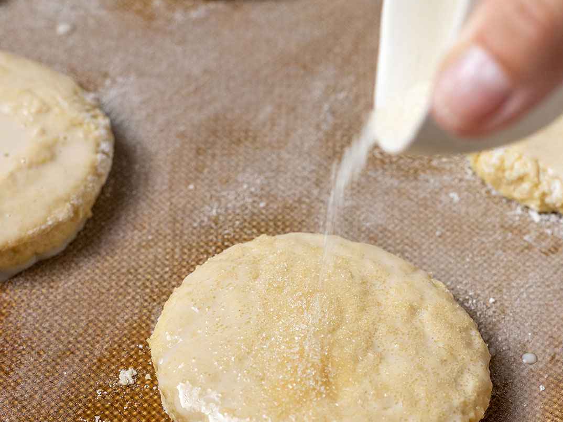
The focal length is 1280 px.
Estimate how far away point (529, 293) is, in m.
0.289
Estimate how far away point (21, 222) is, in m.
0.288
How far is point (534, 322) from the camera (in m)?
0.284
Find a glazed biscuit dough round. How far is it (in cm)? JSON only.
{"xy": [319, 372], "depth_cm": 25.3}
